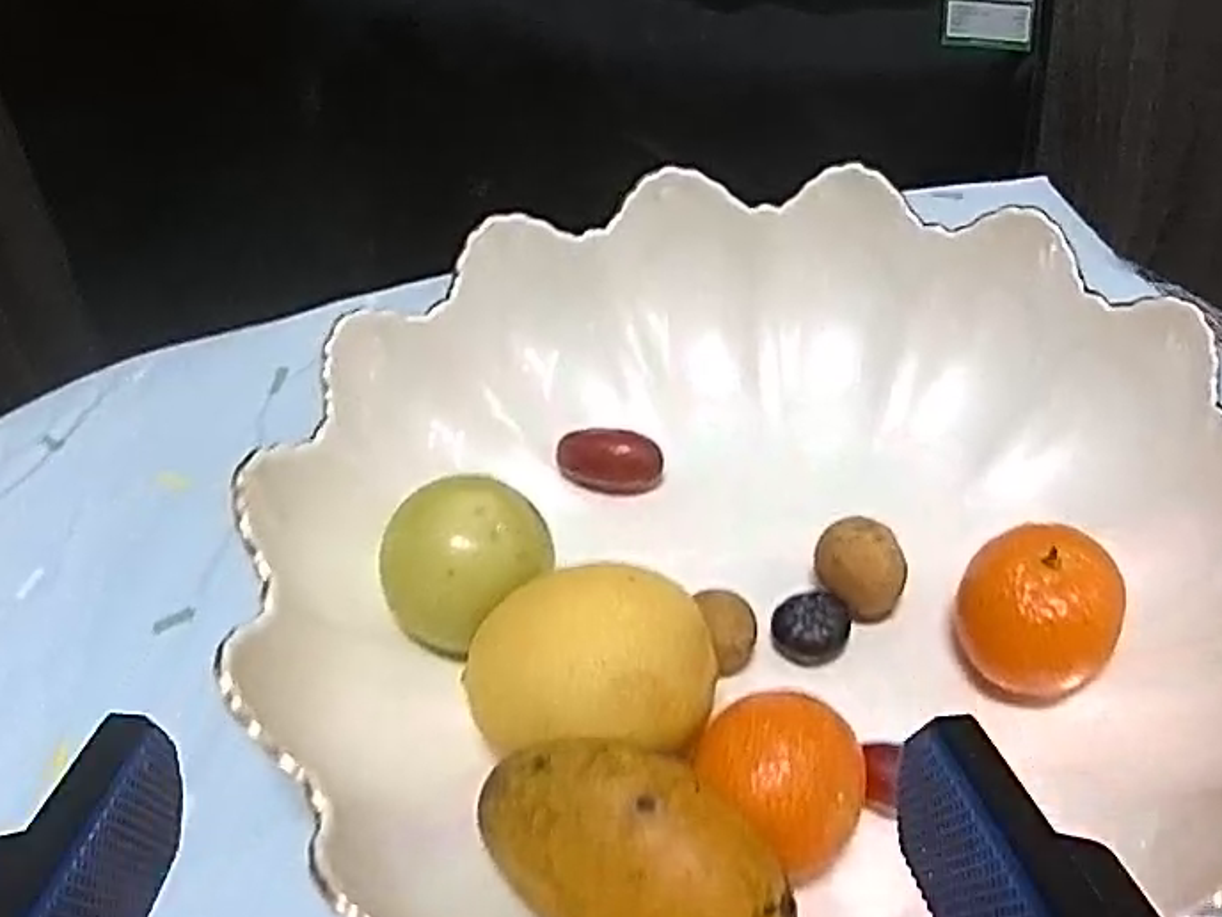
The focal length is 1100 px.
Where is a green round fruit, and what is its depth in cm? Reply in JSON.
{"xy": [466, 542], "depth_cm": 28.3}
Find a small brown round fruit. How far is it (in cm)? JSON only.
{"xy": [862, 566], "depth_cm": 29.1}
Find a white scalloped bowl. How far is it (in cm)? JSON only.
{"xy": [821, 358], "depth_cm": 35.5}
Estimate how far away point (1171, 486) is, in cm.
28.0
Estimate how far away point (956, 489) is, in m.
0.330
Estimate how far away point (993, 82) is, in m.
0.477
